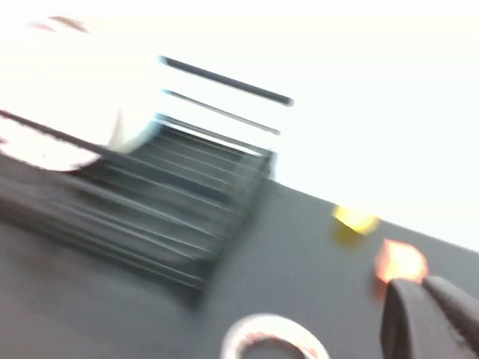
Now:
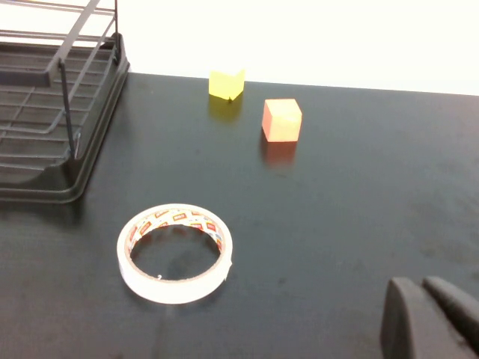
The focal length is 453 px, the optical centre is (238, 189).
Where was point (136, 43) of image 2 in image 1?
[287, 160]
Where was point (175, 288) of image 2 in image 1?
out of view
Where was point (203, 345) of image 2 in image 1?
out of view
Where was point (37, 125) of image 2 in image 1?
[194, 214]
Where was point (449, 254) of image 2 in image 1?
out of view
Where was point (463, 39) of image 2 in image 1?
out of view
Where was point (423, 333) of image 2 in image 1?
on the gripper
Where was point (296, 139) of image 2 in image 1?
hidden
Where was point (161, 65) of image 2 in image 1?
[302, 183]
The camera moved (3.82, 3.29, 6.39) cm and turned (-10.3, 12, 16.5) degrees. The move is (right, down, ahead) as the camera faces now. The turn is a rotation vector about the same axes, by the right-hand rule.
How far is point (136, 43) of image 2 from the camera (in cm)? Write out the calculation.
Same point in image 1: (287, 160)
Lens distortion: small
With the camera's turn undone = (287, 160) rotated by (10.3, -12, -16.5) degrees = (170, 78)
Disparity in y = 78 - 43 = 35 px
Pixels from centre = 78 - 189 = -111 px
Depth = (focal length · move down - pixels from centre · move ahead) / disparity = (453 · 3.29 - (-111) · 6.39) / 35 = (1490.37 - (-709.29)) / 35 = 2199.66 / 35 = 62.8 cm
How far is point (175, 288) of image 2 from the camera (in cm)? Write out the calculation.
Same point in image 1: out of view, so can't triangulate
Depth by eye ≈ 35.1 cm
